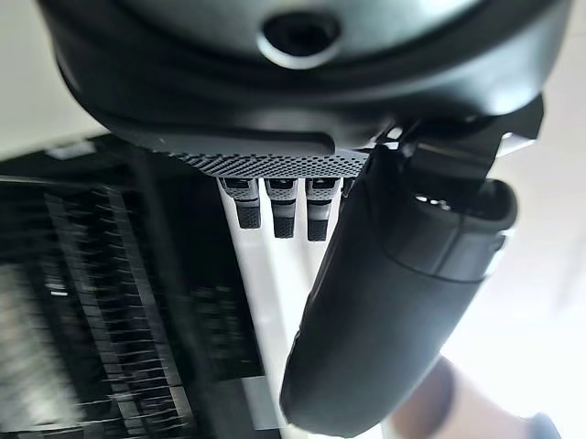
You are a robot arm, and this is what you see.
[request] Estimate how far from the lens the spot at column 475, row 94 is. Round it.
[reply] 5 centimeters
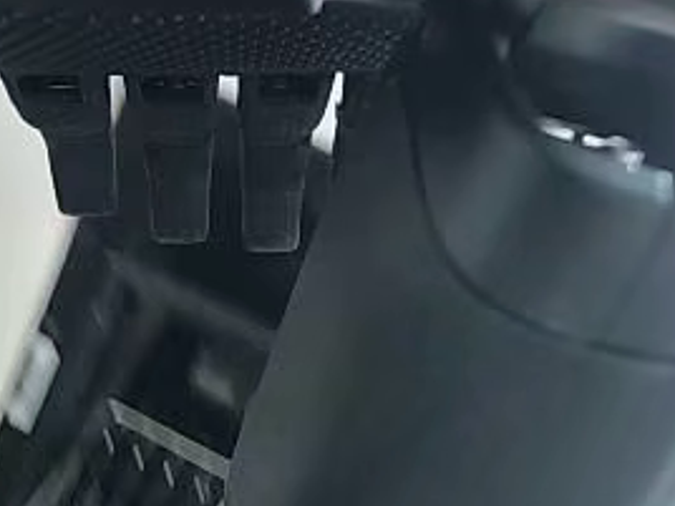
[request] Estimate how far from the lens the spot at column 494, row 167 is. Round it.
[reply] 6 centimeters
